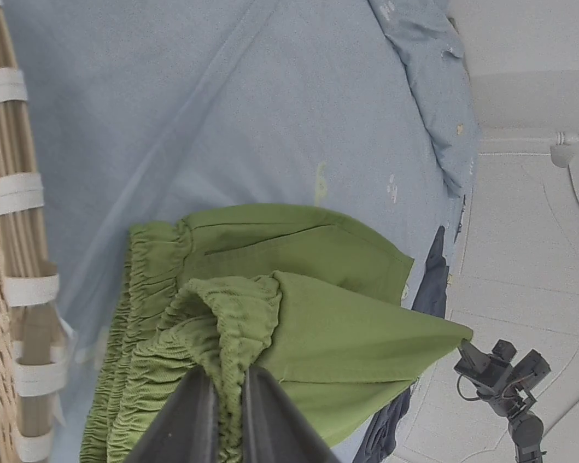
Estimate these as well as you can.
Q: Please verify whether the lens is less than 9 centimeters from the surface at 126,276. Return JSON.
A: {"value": false}
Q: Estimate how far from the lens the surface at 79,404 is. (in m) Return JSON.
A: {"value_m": 0.114}
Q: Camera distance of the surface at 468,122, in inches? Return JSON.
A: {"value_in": 26.4}
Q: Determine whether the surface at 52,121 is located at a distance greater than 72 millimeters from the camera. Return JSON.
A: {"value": true}
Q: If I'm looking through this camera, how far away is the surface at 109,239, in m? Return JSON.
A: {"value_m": 0.123}
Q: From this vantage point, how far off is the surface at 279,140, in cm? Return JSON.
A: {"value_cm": 21.7}
